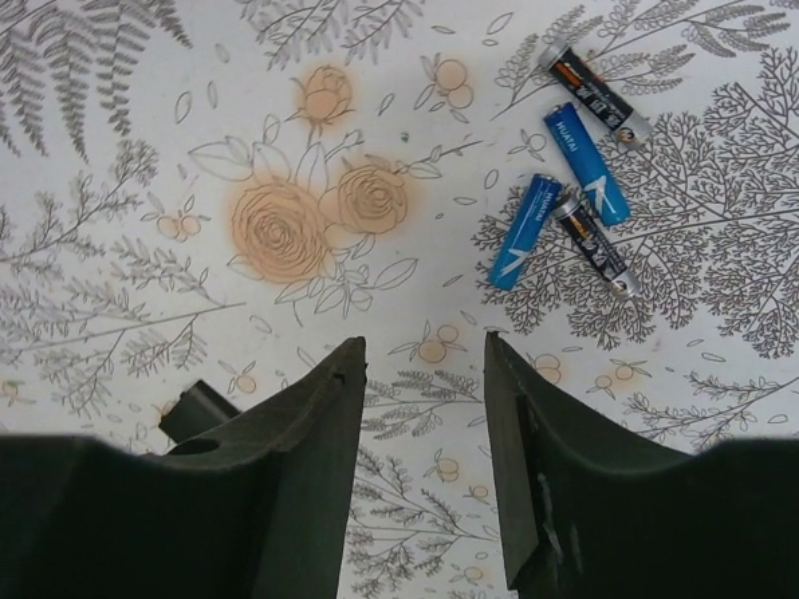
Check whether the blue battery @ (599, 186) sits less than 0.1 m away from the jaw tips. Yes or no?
Yes
